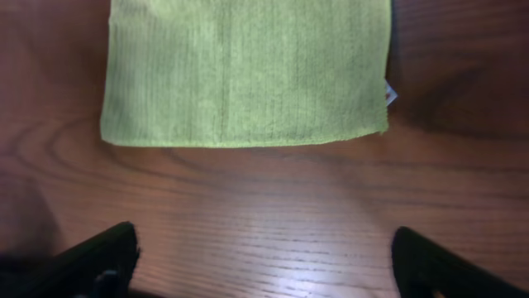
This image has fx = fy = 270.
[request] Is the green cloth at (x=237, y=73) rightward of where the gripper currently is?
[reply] No
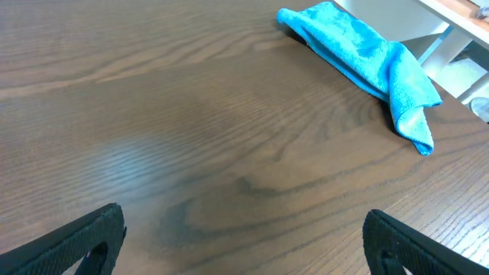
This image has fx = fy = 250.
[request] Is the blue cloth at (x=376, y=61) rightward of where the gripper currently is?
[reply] Yes
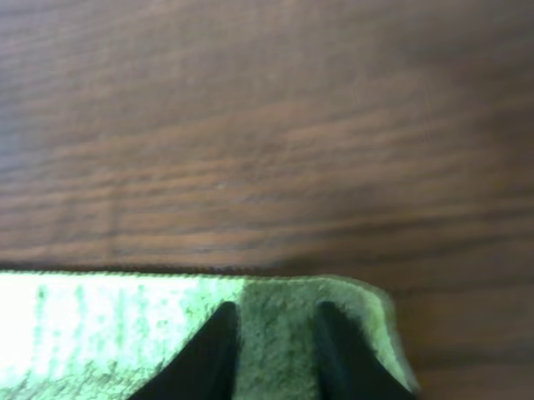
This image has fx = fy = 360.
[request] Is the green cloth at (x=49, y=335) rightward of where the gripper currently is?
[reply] No
